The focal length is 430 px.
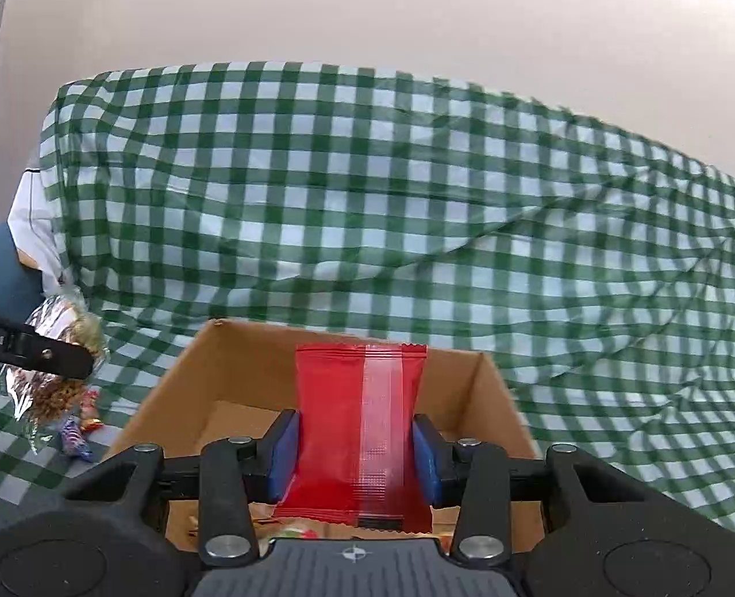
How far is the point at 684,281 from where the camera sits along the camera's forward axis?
66.3 centimetres

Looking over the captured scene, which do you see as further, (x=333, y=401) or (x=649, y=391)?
(x=649, y=391)

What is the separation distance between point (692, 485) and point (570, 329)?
1.019 ft

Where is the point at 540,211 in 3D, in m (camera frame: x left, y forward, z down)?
(-0.281, 0.651, -0.144)

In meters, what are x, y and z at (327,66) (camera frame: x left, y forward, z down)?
(0.064, 0.636, -0.384)

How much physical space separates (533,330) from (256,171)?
48.8 centimetres

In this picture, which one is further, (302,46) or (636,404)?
(302,46)

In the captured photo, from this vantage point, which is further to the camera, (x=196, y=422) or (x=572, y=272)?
(x=572, y=272)

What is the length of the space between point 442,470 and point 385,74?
68.5cm

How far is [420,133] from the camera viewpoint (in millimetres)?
639

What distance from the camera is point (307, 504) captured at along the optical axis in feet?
0.376

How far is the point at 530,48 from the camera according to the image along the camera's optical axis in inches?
27.79

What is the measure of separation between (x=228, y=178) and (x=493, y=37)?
0.567 m

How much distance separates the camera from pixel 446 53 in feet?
2.336

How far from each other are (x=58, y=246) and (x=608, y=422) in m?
0.884

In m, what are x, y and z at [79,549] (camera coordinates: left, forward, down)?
(0.043, 0.045, 0.037)

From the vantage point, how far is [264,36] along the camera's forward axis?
27.43 inches

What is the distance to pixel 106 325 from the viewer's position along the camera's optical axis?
1.915 ft

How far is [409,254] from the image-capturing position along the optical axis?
25.01 inches

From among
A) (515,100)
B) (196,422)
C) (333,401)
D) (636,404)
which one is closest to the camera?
(333,401)

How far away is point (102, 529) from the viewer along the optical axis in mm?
51

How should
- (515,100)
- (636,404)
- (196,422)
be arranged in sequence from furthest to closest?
(515,100) > (636,404) > (196,422)

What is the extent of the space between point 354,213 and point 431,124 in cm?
19.0
